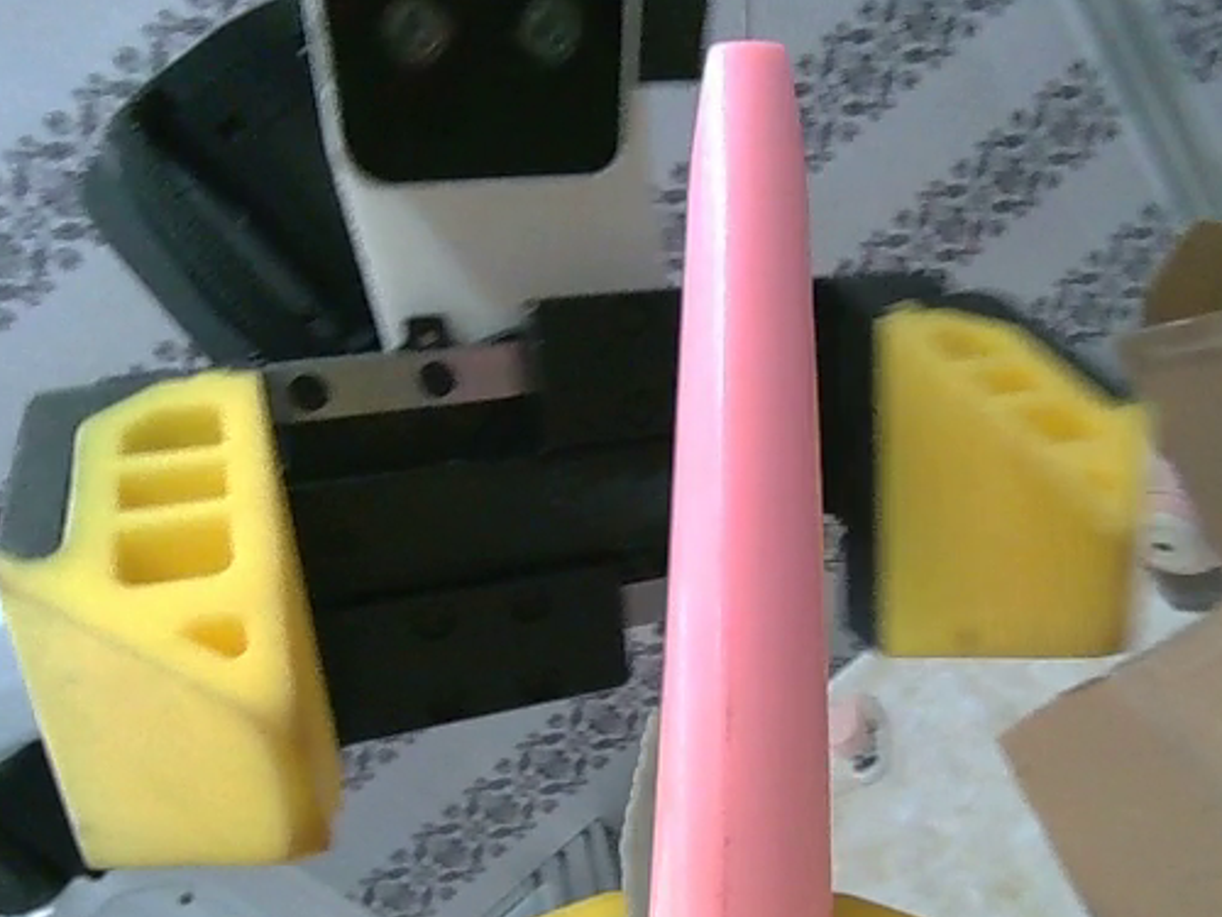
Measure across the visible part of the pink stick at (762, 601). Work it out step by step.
Physical size ~ 1.2 cm
Edge pixels: (671, 599), (823, 603)
Size in pixels = sqrt((823 - 671)**2 + (603 - 599)**2) = 152 px
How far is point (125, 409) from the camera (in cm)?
11.5
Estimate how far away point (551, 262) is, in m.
0.159
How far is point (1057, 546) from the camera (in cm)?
12.0
